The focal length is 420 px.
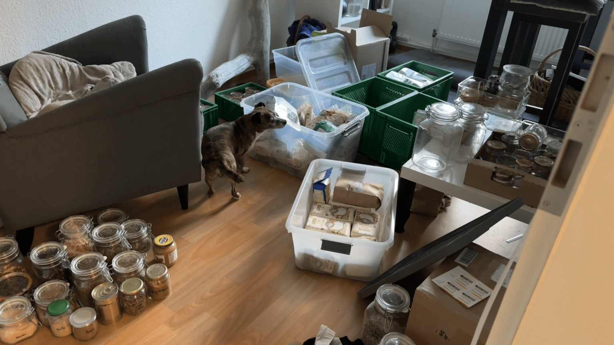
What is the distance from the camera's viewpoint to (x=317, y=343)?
52.8 inches

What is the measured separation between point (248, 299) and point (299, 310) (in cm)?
21

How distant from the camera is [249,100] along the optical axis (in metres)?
2.46

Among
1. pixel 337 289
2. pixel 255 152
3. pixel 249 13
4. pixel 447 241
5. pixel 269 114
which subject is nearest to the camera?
pixel 447 241

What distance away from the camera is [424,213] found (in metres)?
2.08

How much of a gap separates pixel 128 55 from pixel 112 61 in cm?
9

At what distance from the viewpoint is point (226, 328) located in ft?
4.93

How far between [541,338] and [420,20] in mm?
4231

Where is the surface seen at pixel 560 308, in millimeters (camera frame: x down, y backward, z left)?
(188, -572, -348)

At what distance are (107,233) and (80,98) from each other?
54cm

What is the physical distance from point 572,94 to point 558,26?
0.85 m

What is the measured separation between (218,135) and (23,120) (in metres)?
0.80

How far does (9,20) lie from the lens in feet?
6.68

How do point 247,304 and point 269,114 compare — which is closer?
point 247,304

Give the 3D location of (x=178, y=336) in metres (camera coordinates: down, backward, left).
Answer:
(0.58, -1.47, 0.45)

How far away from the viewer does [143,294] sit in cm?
151

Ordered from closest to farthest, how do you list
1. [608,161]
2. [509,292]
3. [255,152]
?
[608,161], [509,292], [255,152]

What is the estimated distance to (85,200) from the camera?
5.61 ft

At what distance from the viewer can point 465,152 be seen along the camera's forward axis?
71.4 inches

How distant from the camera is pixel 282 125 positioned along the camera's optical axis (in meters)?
2.19

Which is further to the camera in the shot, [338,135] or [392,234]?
[338,135]

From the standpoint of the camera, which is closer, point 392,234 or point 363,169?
point 392,234

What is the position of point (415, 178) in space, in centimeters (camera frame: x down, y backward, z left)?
(2, -172, -45)
